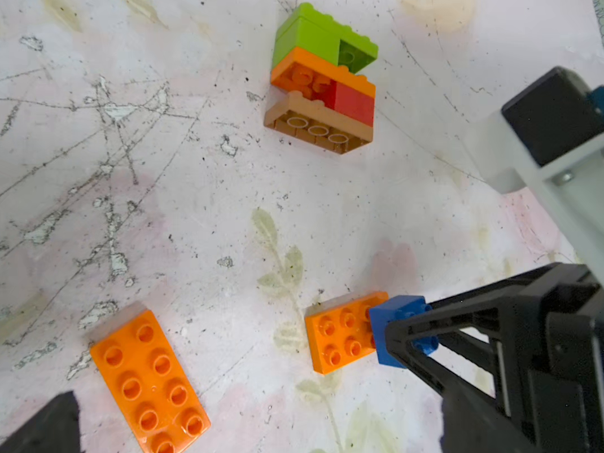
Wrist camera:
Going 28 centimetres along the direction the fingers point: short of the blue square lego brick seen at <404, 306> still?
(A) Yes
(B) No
B
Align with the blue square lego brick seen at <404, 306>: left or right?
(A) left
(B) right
B
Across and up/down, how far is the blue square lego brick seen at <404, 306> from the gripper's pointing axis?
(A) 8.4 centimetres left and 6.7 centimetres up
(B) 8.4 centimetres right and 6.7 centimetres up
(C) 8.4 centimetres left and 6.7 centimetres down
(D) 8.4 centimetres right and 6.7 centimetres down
D
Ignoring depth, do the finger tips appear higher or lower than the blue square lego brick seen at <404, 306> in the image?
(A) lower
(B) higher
A
